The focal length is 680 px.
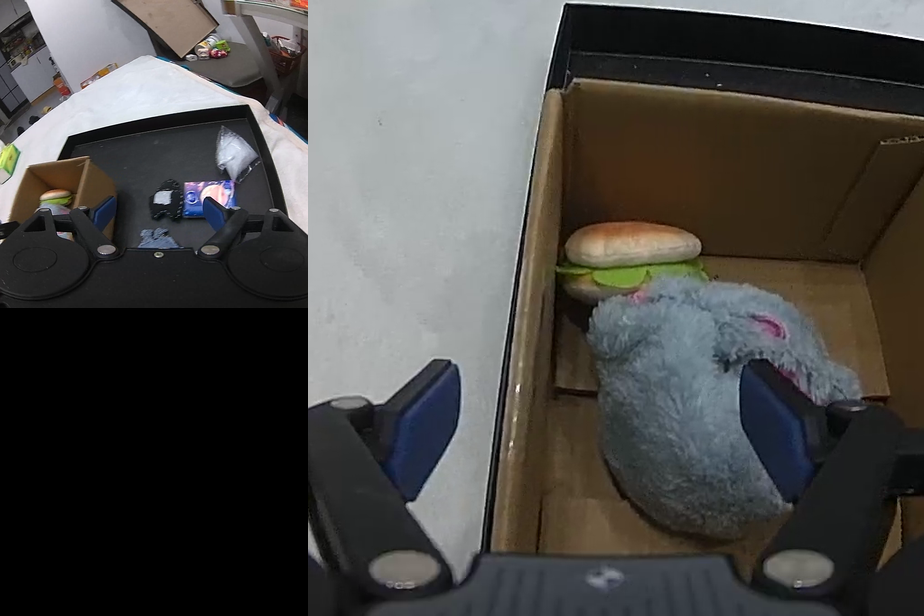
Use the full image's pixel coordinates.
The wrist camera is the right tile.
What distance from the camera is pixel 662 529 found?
0.785 feet

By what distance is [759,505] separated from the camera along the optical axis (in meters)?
0.193

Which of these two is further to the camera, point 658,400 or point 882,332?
point 882,332

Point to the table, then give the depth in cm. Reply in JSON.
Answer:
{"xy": [341, 62], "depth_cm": 37.6}

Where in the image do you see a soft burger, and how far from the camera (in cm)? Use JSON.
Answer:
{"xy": [634, 247], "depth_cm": 24.4}

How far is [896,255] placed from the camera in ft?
0.886

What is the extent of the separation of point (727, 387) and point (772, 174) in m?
0.094

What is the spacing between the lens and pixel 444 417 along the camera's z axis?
4.98 inches

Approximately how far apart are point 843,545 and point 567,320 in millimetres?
210

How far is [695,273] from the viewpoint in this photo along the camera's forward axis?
257 mm

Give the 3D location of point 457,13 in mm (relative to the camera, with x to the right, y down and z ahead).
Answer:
(-105, -192, 403)

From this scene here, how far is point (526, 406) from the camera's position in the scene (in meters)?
0.171

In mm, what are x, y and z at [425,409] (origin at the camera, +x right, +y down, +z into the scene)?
(-34, 19, 116)

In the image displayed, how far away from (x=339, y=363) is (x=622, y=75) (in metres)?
0.220

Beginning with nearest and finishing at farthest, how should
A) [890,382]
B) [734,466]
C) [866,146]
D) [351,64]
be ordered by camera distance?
1. [734,466]
2. [866,146]
3. [890,382]
4. [351,64]

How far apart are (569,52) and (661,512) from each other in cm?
26.4

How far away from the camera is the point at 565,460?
0.254 meters

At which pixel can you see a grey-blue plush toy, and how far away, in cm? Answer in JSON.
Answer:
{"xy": [684, 388], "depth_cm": 20.1}

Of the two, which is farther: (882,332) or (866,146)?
(882,332)

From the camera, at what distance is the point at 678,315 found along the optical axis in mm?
215
